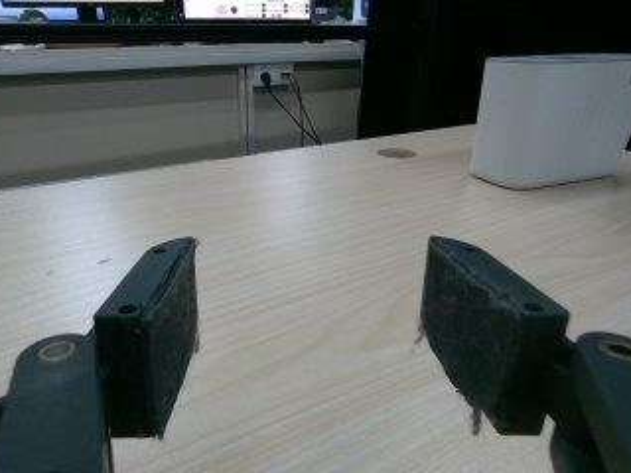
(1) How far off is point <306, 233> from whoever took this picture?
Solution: 31.6 centimeters
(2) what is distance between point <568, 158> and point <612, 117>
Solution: 5.2 centimeters
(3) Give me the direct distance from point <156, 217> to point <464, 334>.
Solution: 29.2 centimeters
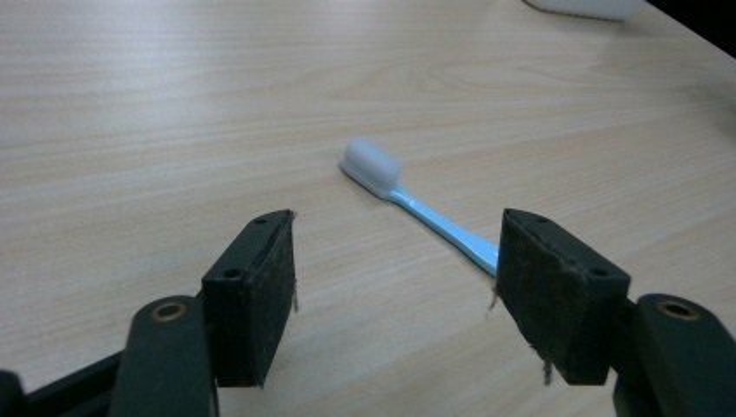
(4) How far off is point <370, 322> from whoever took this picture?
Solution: 12.9 centimeters
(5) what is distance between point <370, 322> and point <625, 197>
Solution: 18.2 centimeters
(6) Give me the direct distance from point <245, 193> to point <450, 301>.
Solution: 8.8 centimeters
